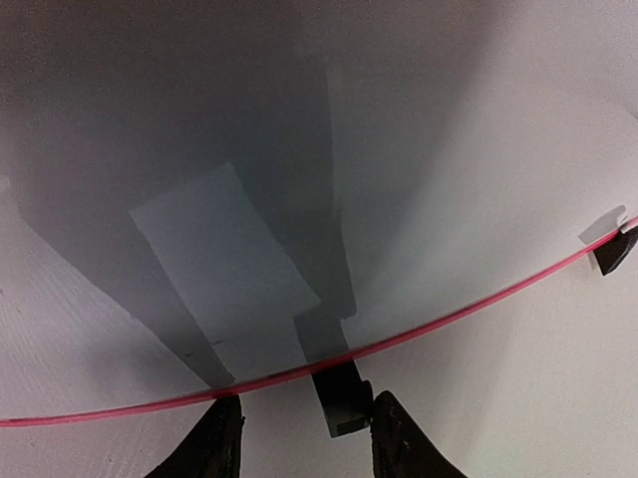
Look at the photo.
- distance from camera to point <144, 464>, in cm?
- It's about 9.4 centimetres away.
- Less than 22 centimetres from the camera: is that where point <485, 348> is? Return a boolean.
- true
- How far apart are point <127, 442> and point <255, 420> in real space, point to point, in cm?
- It's about 5.0 centimetres.
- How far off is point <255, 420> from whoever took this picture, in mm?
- Its depth is about 105 millimetres.
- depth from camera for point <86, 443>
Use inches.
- Approximately 3.6 inches.
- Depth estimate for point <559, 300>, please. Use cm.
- Roughly 13.5 centimetres.
